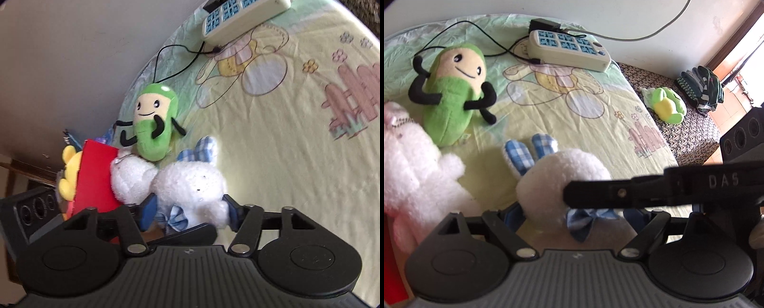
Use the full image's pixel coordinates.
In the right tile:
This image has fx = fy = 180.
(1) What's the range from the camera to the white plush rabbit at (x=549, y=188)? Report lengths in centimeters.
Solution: 11.1 centimeters
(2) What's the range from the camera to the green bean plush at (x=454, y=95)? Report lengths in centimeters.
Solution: 13.6 centimeters
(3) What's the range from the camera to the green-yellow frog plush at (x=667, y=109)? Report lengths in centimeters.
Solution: 54.3 centimeters
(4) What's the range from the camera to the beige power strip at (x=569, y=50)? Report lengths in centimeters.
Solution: 28.5 centimeters
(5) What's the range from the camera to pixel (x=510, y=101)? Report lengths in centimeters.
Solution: 22.4 centimeters
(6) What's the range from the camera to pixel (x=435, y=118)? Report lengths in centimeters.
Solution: 12.5 centimeters
